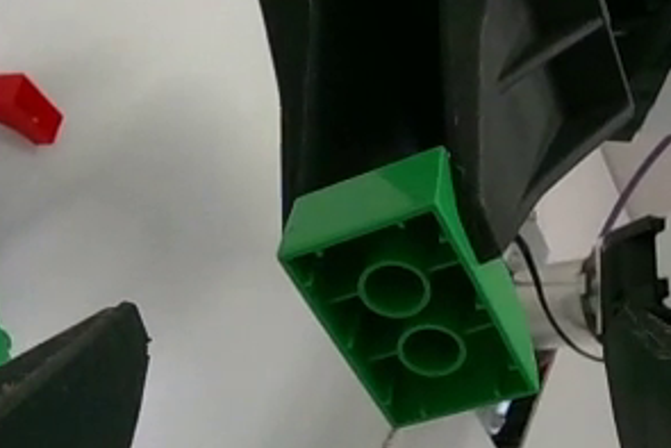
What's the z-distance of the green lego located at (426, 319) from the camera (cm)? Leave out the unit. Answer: 16.5
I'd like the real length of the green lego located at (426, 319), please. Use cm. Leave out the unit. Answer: 5.0
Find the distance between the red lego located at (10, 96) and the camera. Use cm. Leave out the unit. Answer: 36.7
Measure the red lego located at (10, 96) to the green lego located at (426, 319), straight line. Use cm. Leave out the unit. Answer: 27.2
